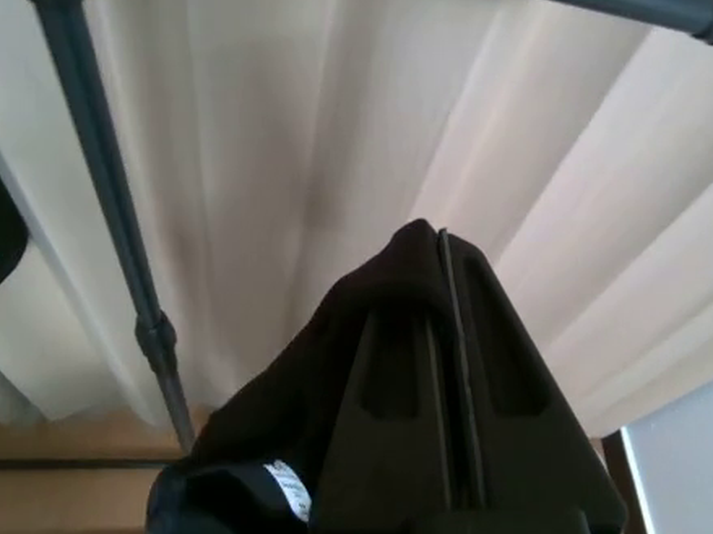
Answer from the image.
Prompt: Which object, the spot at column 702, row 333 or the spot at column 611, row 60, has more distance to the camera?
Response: the spot at column 702, row 333

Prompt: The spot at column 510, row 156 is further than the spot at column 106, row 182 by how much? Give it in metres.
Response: approx. 0.264 m

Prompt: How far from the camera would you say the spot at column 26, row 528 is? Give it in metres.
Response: approx. 1.099 m

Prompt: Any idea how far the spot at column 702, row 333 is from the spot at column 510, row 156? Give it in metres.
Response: approx. 0.580 m

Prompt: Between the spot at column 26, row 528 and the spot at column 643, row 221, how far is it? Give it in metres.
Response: approx. 1.272 m

